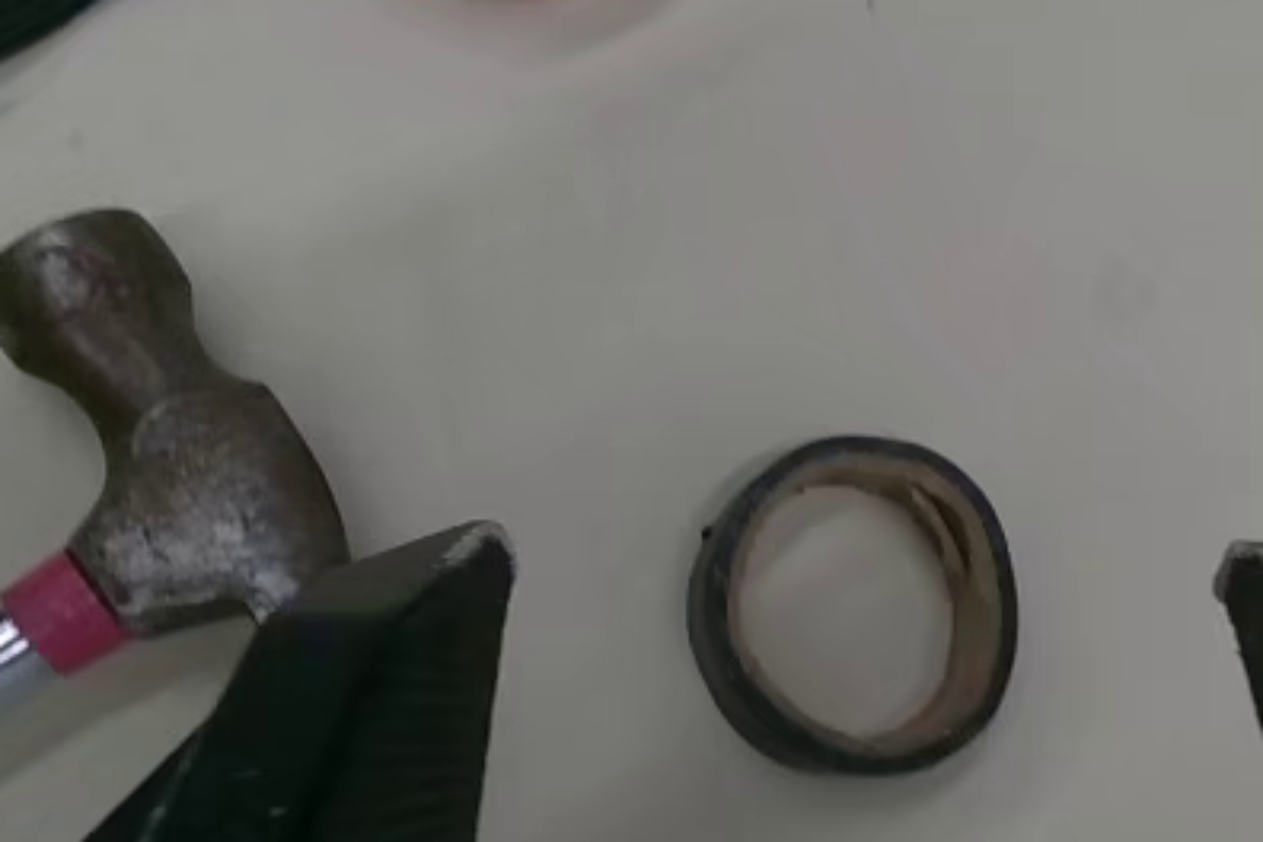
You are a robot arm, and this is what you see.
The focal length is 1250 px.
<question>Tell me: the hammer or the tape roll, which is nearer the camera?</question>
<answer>the hammer</answer>
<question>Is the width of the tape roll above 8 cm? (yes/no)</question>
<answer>no</answer>
